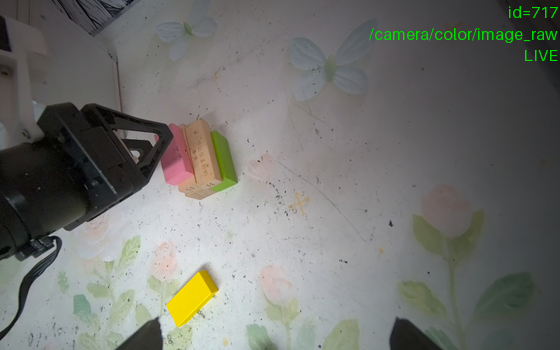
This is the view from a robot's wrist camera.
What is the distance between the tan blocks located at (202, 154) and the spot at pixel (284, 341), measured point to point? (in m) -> 0.212 m.
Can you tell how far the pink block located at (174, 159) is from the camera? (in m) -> 0.261 m.
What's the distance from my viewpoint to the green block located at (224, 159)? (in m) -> 0.285 m.
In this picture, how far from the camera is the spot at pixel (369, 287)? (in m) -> 0.225 m.
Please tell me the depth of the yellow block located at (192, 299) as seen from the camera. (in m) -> 0.263 m.
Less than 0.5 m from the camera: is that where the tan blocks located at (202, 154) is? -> Yep.
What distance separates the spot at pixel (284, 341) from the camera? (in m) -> 0.237 m.
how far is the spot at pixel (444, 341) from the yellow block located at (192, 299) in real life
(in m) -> 0.258 m.
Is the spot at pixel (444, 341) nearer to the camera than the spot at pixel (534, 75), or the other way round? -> The spot at pixel (444, 341).
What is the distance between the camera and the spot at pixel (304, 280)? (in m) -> 0.245 m.
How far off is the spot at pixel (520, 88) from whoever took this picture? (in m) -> 0.229 m.
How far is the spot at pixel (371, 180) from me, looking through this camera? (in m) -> 0.249 m.
